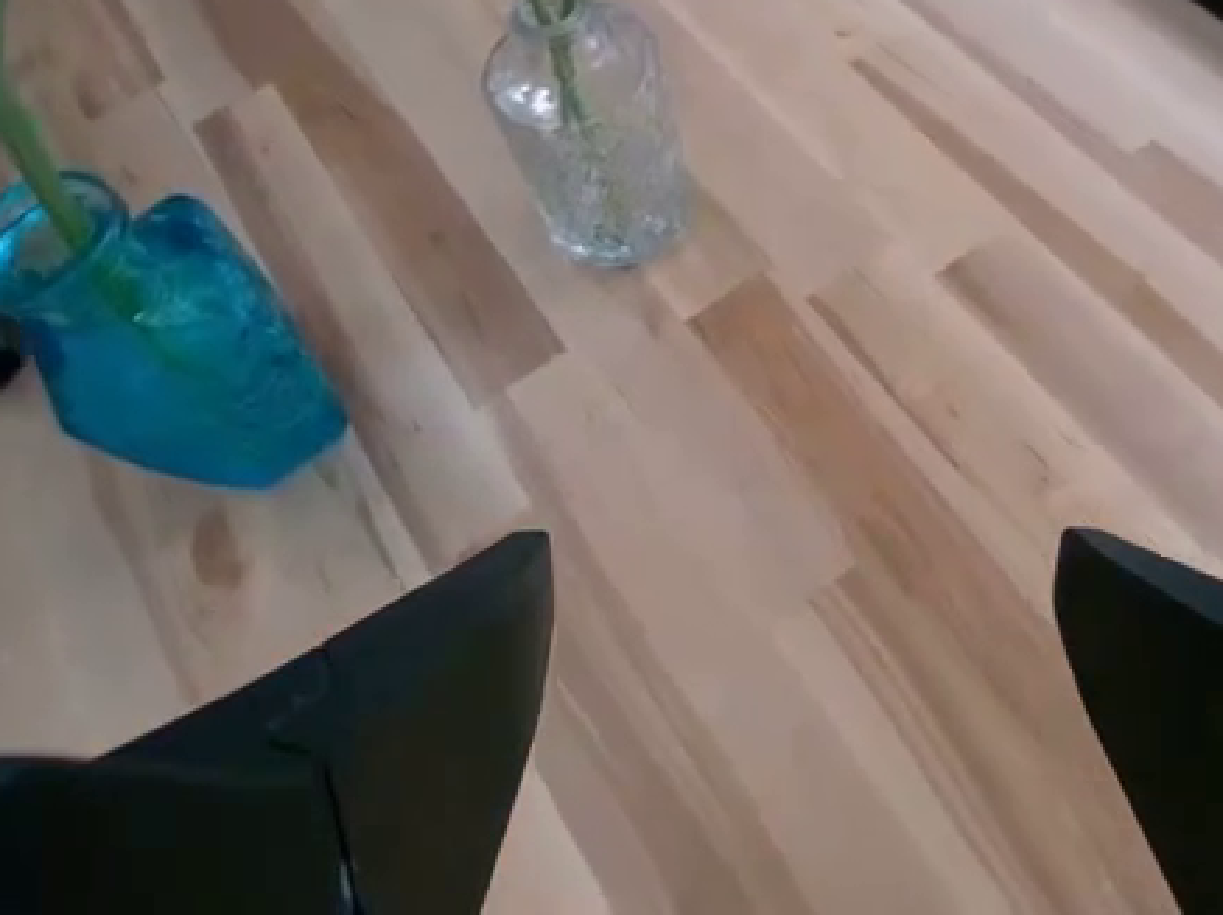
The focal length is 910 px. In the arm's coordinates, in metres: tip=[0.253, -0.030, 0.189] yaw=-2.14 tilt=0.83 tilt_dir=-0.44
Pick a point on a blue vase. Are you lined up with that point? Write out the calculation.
Blue vase: pixel (183, 373)
Going straight down, the gripper lands at: (850, 755)
Gap right in the picture: about -0.197 m
Gap up in the picture: about 0.104 m
Picture right, in the arm's axes = (cos(yaw), sin(yaw)) = (cos(-2.14), sin(-2.14)) = (-0.539, -0.842)
Picture up, in the arm's axes = (-sin(yaw), cos(yaw)) = (0.842, -0.539)
Move = gap right * picture right + gap up * picture up = -0.197 * (-0.539, -0.842) + 0.104 * (0.842, -0.539) = (0.194, 0.110) m
New position = tip + move = (0.253, -0.030) + (0.194, 0.110) = (0.447, 0.080) m
Length of the move = sqrt(0.194^2 + 0.110^2) = 0.223 m
Lined up (within 0.02 m)? 0.223 >= 0.02, so no
